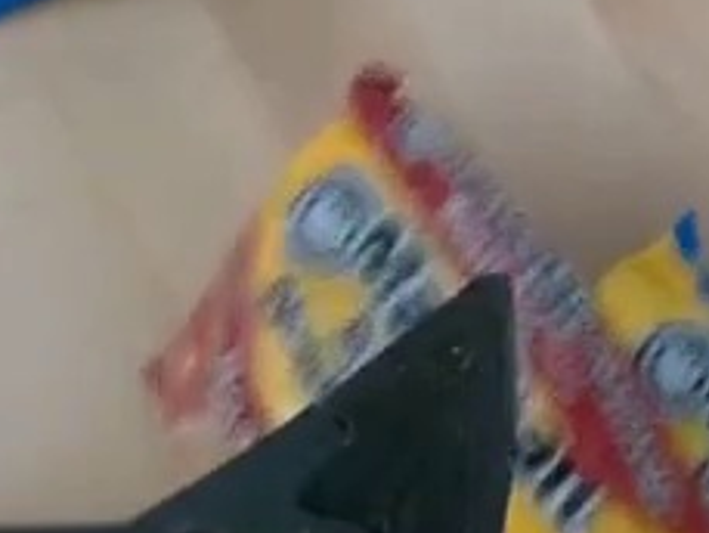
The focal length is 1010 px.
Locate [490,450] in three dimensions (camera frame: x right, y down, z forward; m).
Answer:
(0.012, 0.016, 0.090)

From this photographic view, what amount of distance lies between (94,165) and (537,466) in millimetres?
163

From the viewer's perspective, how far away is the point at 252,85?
0.922 ft

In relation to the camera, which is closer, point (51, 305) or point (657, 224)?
point (657, 224)

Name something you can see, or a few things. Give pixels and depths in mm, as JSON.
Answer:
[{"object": "red packet", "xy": [379, 302], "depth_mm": 215}]

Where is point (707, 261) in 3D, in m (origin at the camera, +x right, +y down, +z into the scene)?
(0.089, 0.000, 0.247)

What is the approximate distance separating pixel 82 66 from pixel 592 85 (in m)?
0.141

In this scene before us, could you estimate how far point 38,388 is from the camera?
30.4 centimetres

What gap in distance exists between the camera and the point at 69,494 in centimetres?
30.3

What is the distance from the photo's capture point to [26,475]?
1.007ft

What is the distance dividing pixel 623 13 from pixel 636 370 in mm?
101

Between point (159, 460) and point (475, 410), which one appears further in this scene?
point (159, 460)

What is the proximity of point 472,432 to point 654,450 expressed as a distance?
0.113 meters

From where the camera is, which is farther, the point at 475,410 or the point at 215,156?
the point at 215,156

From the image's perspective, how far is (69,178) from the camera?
298 mm

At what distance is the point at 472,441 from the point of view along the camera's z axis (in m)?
0.084

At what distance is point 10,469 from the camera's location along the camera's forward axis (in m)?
0.308

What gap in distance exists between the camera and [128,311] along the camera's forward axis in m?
0.295
